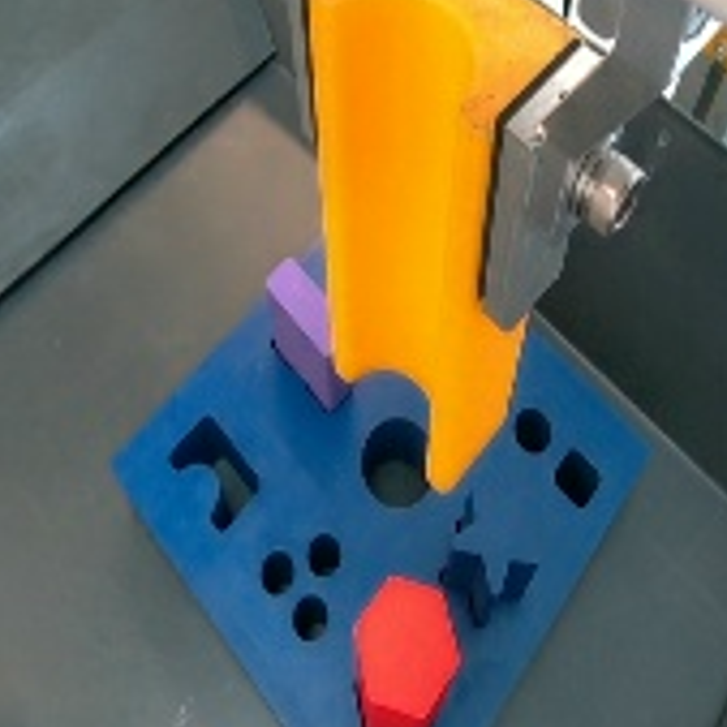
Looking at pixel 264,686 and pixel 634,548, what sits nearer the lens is pixel 264,686.
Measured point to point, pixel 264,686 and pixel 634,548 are 0.24 metres apart.
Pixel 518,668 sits 0.36 metres from the camera.
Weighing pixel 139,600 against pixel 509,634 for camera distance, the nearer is pixel 509,634.
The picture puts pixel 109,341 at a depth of 0.49 metres.
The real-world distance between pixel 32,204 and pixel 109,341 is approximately 0.10 metres.
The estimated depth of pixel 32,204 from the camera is 0.50 metres.
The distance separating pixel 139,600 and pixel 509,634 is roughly 0.22 metres.
